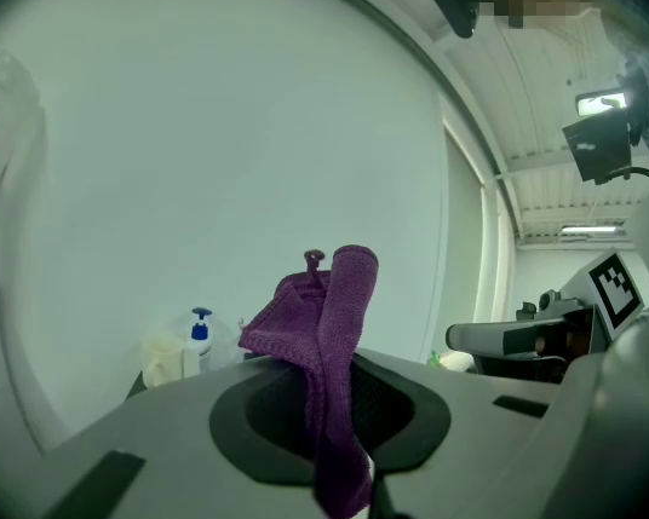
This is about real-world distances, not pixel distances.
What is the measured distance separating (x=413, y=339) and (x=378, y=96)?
42.65 inches

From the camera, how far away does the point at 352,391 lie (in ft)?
0.280

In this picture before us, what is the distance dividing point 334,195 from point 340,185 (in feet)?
0.132

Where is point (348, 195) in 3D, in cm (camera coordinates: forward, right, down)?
(53.0, 7.2, -19.3)

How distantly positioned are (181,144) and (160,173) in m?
0.080

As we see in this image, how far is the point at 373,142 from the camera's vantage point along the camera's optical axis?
58.9 cm

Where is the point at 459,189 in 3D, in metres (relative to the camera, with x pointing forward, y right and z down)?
(1.467, 1.293, -0.665)

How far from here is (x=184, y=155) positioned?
303mm

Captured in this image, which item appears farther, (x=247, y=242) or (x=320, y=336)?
(x=247, y=242)

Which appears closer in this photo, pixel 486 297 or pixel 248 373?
pixel 248 373

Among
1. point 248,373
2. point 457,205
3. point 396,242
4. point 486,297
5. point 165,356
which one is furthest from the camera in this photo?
point 486,297

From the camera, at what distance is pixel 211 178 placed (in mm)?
338

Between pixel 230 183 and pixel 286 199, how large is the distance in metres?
0.136

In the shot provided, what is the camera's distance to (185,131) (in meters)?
0.297

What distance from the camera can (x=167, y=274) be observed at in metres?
0.301

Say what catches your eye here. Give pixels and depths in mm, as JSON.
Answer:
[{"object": "blue-pump bottle", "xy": [201, 338], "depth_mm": 288}, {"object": "purple cloth", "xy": [326, 359], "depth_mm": 84}]

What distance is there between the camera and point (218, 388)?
54 mm

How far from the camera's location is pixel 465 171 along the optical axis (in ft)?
5.267
